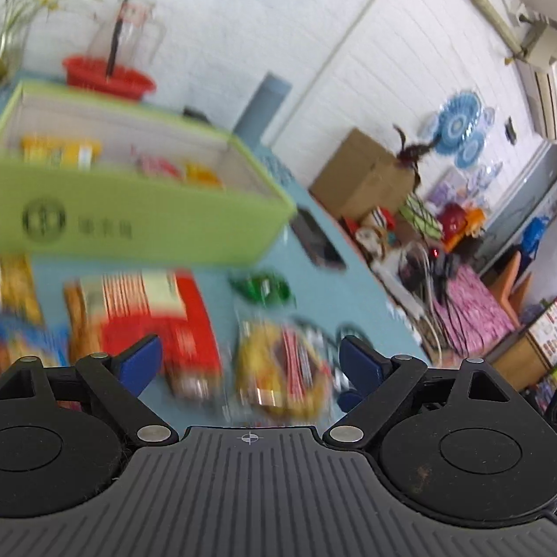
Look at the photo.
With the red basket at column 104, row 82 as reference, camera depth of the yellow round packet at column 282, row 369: closer.
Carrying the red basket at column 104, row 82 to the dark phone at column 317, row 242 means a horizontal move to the right in the frame.
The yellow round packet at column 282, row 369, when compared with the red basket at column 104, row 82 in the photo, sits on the right.
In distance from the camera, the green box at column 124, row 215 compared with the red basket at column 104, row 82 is closer.
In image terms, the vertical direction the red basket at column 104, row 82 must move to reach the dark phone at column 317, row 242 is down.
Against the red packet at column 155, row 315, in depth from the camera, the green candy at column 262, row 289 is farther.
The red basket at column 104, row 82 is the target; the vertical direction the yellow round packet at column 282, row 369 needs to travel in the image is up.
